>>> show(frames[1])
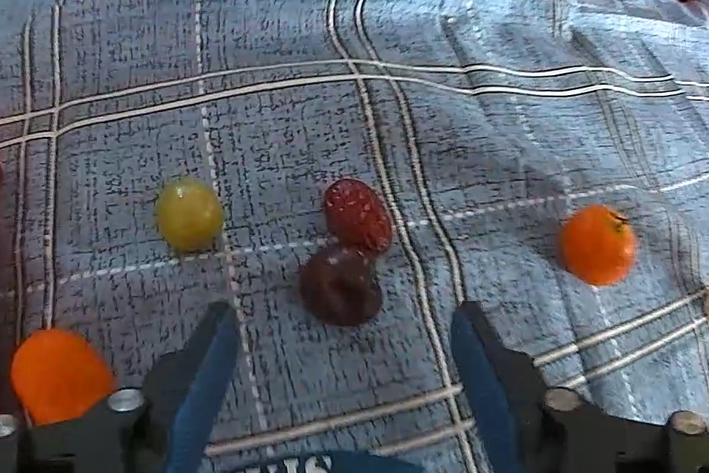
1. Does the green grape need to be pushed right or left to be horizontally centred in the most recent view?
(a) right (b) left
(a) right
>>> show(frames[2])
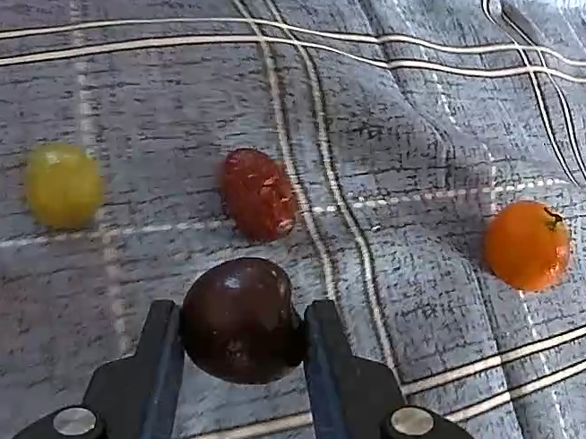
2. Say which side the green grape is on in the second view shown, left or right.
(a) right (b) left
(b) left
